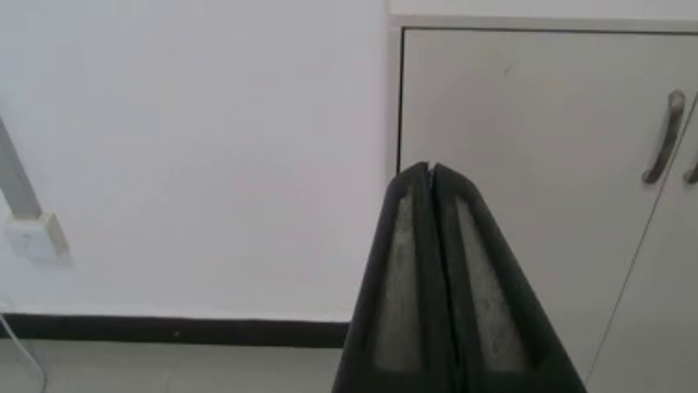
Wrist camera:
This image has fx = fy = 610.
Pixel (242, 131) has a depth from the camera of 32.5 inches.
Looking at pixel (497, 67) and pixel (246, 133), what sits nearer the lens is pixel (497, 67).
Between pixel (108, 4) and pixel (207, 140), the distance is 8.0 inches.
From the viewpoint of this photo, pixel (220, 10) is 28.5 inches away.
Looking through the camera, pixel (108, 4) is about 28.7 inches away.
Pixel (207, 140) sits 33.0 inches from the camera.
